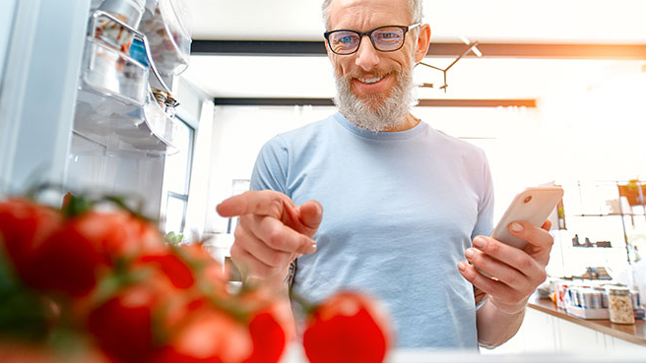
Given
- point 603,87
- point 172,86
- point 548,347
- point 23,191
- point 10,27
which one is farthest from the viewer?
point 603,87

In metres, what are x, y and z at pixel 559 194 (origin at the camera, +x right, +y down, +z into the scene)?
(0.31, 0.02, 0.50)

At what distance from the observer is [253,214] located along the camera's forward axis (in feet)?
1.36

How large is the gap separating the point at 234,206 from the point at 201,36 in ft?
11.0

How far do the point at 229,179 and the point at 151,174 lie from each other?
3.79m

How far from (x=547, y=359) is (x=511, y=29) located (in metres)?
3.38

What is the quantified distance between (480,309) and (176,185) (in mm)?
3673

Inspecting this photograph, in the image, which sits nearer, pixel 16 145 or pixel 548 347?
pixel 16 145

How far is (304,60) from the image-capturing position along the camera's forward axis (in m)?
3.51

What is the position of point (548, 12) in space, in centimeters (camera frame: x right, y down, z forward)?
(160, -119, 277)

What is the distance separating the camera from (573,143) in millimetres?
3833

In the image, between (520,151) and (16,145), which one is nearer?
(16,145)

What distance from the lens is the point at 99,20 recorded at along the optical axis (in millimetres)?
411

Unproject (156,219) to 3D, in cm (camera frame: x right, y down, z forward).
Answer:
(-9, 2, 22)

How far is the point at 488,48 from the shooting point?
333 cm

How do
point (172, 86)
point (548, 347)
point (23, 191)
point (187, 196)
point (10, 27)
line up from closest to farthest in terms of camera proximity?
1. point (23, 191)
2. point (10, 27)
3. point (172, 86)
4. point (548, 347)
5. point (187, 196)

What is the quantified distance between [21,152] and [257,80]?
12.6ft

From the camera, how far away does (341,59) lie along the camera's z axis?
37.1 inches

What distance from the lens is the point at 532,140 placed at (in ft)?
14.6

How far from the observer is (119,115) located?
0.49 m

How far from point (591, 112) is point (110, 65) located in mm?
4324

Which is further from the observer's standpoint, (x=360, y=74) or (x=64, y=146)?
(x=360, y=74)

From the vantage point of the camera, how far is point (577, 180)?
3158mm
